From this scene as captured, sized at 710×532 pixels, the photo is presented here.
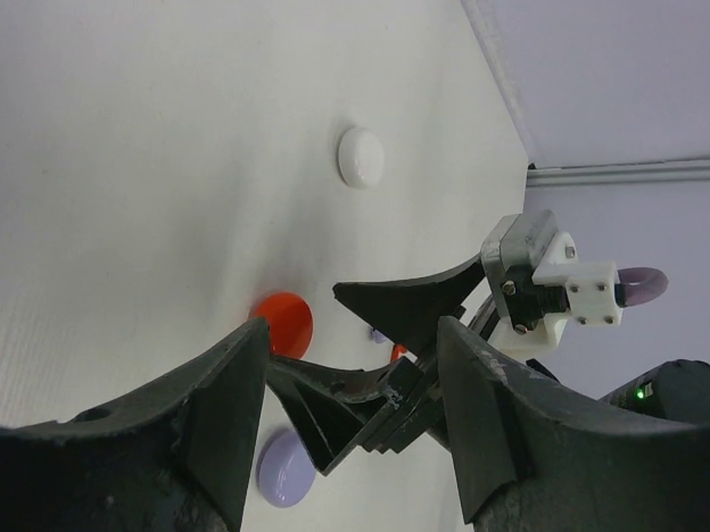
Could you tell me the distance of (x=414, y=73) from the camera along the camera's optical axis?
17.87 inches

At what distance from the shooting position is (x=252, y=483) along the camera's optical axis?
11.33 inches

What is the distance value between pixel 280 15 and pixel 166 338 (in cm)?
21.6

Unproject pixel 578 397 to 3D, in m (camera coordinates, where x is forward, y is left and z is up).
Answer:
(0.084, -0.043, -0.025)

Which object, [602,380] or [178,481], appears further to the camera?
[602,380]

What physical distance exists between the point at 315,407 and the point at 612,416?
0.193 m

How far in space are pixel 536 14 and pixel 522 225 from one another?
0.500 m

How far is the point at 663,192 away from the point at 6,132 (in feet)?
3.166

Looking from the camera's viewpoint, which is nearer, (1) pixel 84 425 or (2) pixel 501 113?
(1) pixel 84 425

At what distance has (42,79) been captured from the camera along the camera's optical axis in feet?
0.588

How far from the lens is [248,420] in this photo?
118mm

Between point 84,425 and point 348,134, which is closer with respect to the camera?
point 84,425

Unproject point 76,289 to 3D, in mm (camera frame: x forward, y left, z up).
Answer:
(194, 122, -10)

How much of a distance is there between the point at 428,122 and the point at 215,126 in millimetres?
298

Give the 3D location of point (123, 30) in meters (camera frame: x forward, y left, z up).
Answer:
(0.205, 0.108, 0.110)

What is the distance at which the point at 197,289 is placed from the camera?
0.811 ft

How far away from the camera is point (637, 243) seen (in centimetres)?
81.8

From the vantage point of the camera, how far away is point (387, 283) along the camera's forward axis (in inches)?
11.96

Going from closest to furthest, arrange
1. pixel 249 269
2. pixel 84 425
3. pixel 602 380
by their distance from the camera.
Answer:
pixel 84 425 < pixel 249 269 < pixel 602 380

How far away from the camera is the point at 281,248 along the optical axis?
303 mm

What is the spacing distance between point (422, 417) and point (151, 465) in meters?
0.170

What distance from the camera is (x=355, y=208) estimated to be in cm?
37.6

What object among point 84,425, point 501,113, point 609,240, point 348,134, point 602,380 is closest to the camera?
point 84,425
